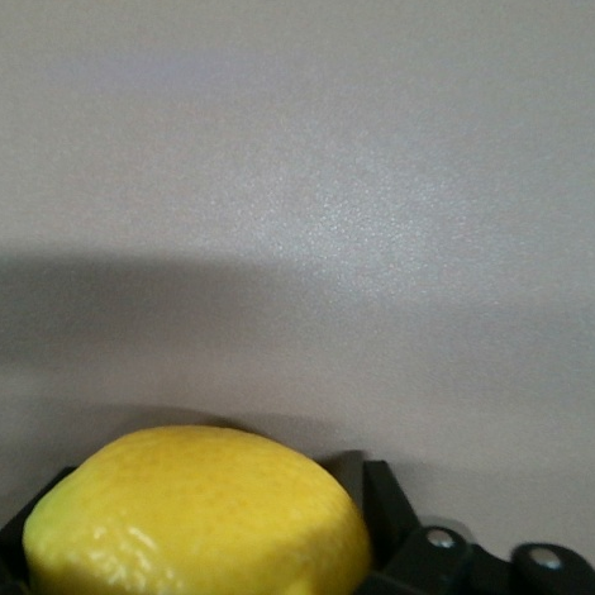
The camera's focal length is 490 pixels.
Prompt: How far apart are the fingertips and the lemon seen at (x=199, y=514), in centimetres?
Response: 5.9 centimetres

